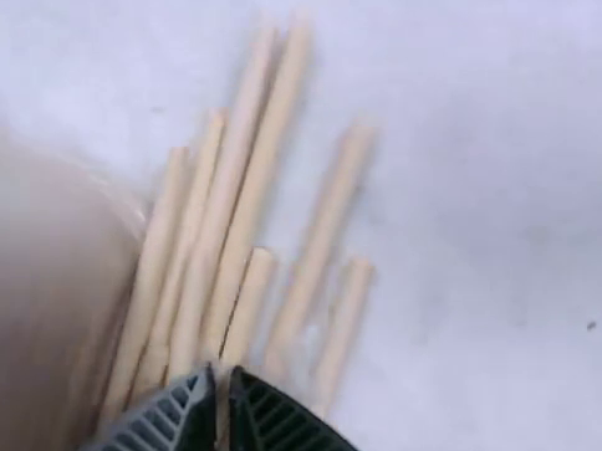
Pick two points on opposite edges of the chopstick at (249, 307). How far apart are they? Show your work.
Physical size ≈ 2.9 cm
Edge pixels: (231, 367), (267, 249)
Apparent size = √((267 - 231)² + (367 - 249)²) = 123 px
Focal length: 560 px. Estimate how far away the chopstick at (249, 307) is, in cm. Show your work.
Depth = focal length × physical size / apparent size = 560 × 2.9 / 123 = 13.2 cm
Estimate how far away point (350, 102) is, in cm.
11.9
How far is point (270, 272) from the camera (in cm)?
12.7
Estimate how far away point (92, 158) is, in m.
0.130
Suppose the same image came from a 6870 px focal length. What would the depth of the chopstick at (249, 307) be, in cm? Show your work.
Depth = focal length × physical size / apparent size = 6870 × 2.9 / 123 = 162.0 cm
